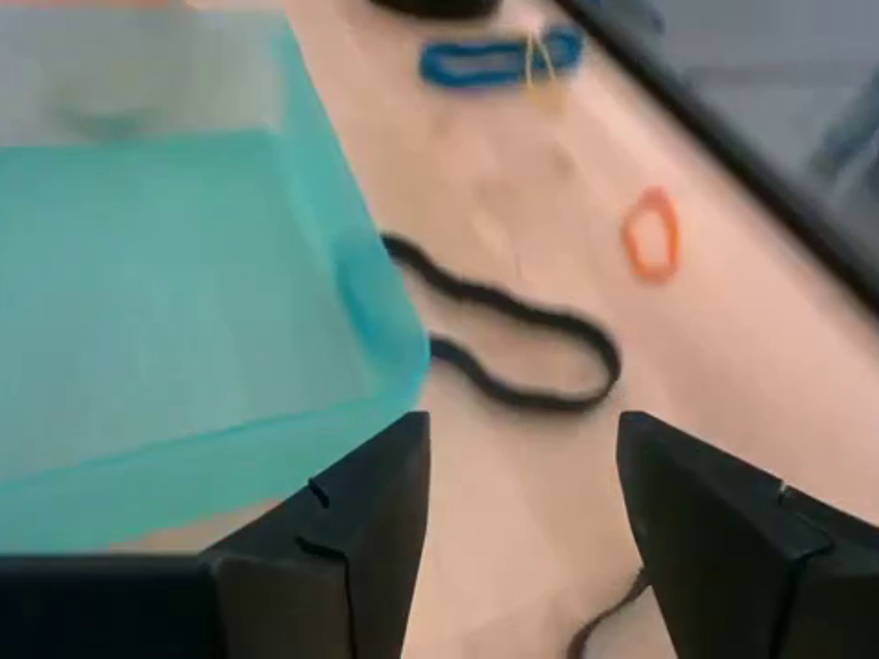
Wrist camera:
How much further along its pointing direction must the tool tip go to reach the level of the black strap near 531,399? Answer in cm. 14 cm
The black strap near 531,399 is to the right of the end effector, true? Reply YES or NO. YES
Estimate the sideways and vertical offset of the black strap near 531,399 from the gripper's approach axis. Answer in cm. 2 cm right and 7 cm down
